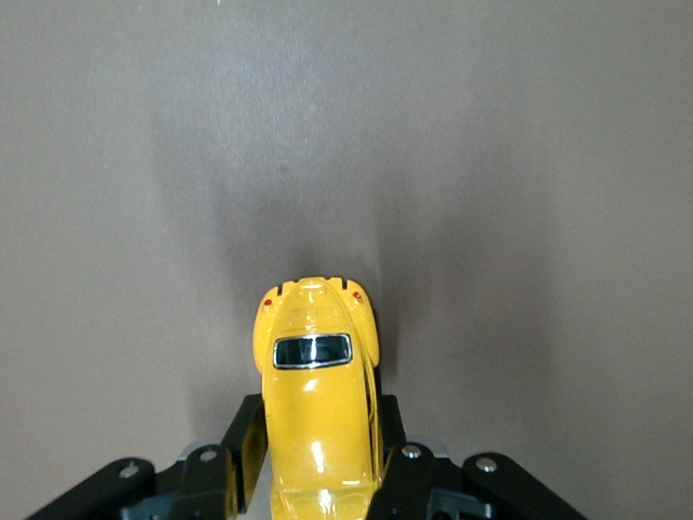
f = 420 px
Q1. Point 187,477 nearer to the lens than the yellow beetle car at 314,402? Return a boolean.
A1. True

